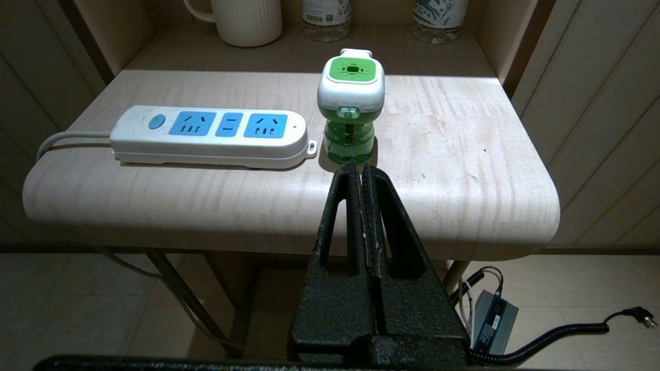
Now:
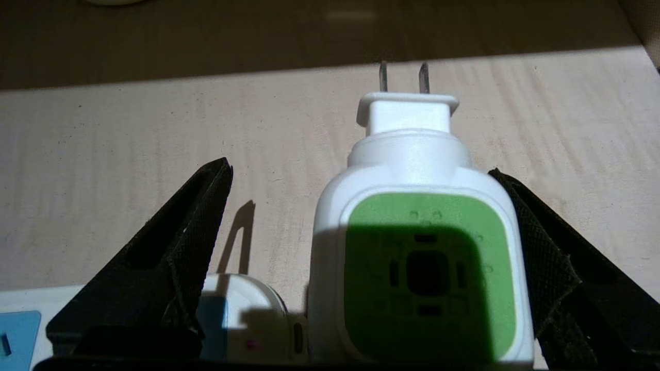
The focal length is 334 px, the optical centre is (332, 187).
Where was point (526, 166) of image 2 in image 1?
[429, 111]
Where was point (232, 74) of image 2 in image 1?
[296, 72]
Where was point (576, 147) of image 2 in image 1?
[455, 106]
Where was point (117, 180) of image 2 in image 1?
[238, 101]
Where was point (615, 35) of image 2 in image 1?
[484, 72]
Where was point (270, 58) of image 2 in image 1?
[315, 68]
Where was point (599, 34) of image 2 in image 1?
[476, 71]
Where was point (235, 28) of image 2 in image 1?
[299, 58]
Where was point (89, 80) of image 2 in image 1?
[229, 69]
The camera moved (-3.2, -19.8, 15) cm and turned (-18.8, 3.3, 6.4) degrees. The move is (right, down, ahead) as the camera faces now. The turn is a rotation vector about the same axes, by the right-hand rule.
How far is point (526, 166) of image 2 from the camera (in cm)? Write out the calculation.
In image 1: (429, 111)
Lens distortion: small
With the camera's turn undone = (429, 111) rotated by (18.8, -3.3, -6.4) degrees = (404, -28)
Parallax in y = -28 − 166 = -194 px
Pixels from centre = -28 − 187 = -215 px
Depth = (focal length × move down − pixels from centre × move ahead) / parallax = (334 × (-19.8) − (-215) × 15) / (-194) = (-6613.2 − (-3225)) / (-194) = -3388.2 / (-194) = 17.5 cm
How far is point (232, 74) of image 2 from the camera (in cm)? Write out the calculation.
In image 1: (296, 72)
Lens distortion: small
With the camera's turn undone = (296, 72) rotated by (18.8, -3.3, -6.4) degrees = (245, -66)
Parallax in y = -66 − 74 = -140 px
Pixels from centre = -66 − 187 = -253 px
Depth = (focal length × move down − pixels from centre × move ahead) / parallax = (334 × (-19.8) − (-253) × 15) / (-140) = (-6613.2 − (-3795)) / (-140) = -2818.2 / (-140) = 20.1 cm
